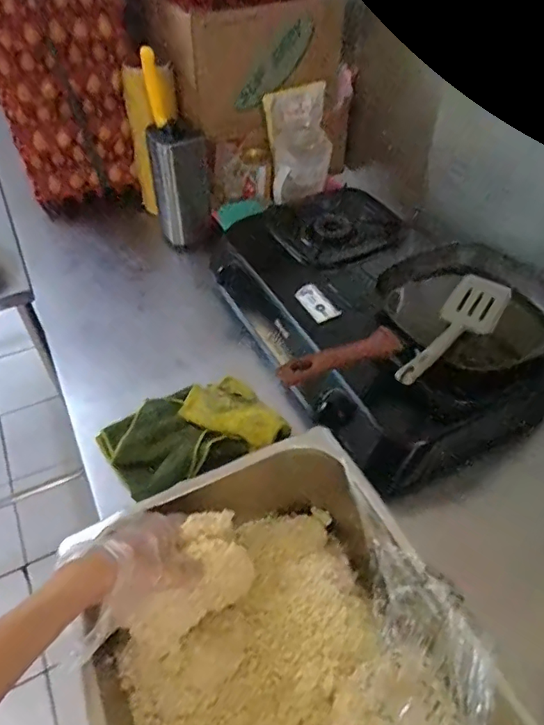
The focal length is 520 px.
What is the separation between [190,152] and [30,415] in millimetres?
1557

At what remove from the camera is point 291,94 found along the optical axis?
111.6cm

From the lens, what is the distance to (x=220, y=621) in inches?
21.11

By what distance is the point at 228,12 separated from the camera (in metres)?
0.99

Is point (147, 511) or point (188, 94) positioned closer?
point (147, 511)

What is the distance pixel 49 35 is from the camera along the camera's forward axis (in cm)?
105.2

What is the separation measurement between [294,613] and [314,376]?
402 mm

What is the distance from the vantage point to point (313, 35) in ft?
3.66

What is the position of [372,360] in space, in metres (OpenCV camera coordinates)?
(0.167, -0.003, 0.864)

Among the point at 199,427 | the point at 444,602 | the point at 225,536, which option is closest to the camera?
the point at 444,602

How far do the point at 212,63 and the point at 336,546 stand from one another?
0.92 m

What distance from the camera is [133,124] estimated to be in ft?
3.90

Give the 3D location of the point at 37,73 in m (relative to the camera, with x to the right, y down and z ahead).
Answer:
(-0.493, -0.609, 1.098)

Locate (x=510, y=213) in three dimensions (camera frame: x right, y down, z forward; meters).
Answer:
(0.414, -0.259, 0.904)

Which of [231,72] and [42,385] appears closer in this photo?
[231,72]

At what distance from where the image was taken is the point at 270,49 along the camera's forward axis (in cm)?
108.3

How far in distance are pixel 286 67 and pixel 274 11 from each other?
109mm

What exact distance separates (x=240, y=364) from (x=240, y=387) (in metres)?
0.08

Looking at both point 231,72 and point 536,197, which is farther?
point 231,72

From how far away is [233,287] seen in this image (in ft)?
3.17

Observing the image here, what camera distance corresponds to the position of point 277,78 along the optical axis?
1128mm

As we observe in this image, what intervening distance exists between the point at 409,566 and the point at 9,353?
2074 millimetres

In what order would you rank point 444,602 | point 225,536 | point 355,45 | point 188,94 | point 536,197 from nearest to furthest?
point 444,602 < point 225,536 < point 536,197 < point 188,94 < point 355,45
